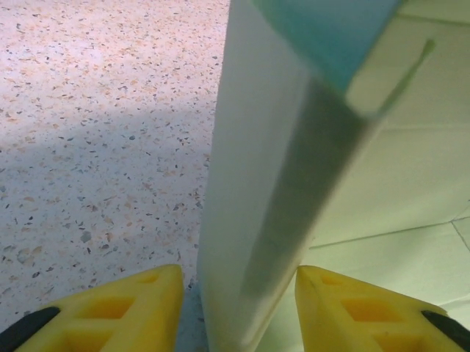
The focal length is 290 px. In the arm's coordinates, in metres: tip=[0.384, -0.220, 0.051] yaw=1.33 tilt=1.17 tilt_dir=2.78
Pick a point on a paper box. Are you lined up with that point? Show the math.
Paper box: at (250, 183)
Spot straight below the gripper: (238, 280)
Error right in the image ≈ -0.009 m (as if seen from straight overhead; perspective puts the point's pixel right of the landing spot)
Error up in the image ≈ 0.006 m
Image right, in the arm's axes = (cos(yaw), sin(yaw)) = (cos(1.33), sin(1.33)) = (0.238, 0.971)
Image up, in the arm's axes = (-sin(yaw), cos(yaw)) = (-0.971, 0.238)
Move = error right · image right + error up · image up = -0.009 · (0.238, 0.971) + 0.006 · (-0.971, 0.238) = (-0.008, -0.007) m
Target = tip + move = (0.384, -0.220) + (-0.008, -0.007) = (0.376, -0.227) m
Length of the move = √((-0.008)² + (-0.007)²) = 0.011 m
Lined up (within 0.02 m)? 0.011 < 0.02, so yes
